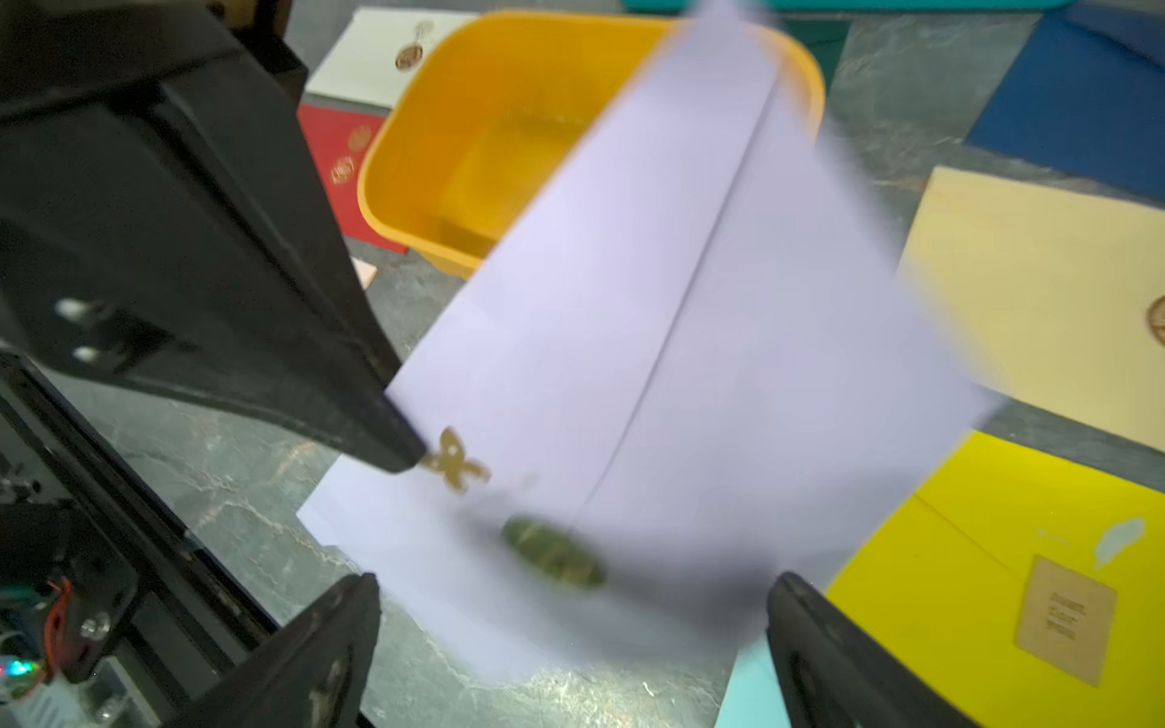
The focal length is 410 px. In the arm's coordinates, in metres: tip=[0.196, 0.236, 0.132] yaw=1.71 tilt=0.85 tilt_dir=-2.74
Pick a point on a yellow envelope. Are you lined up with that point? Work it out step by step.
Yellow envelope: pixel (1041, 264)
Where the gripper would land if it went straight down: (643, 556)
Gap right in the picture ≈ 0.204 m
Gap up in the picture ≈ 0.130 m
Picture right, in the arm's axes = (cos(yaw), sin(yaw)) = (cos(1.71), sin(1.71)) = (-0.139, 0.990)
Picture up, in the arm's axes = (-sin(yaw), cos(yaw)) = (-0.990, -0.139)
Move = gap right * picture right + gap up * picture up = 0.204 * (-0.139, 0.990) + 0.130 * (-0.990, -0.139) = (-0.157, 0.184) m
Target = tip + move = (0.196, 0.236) + (-0.157, 0.184) = (0.039, 0.420) m
Length of the move = sqrt((-0.157)^2 + 0.184^2) = 0.242 m
Lined up (within 0.02 m)? 0.242 >= 0.02, so no
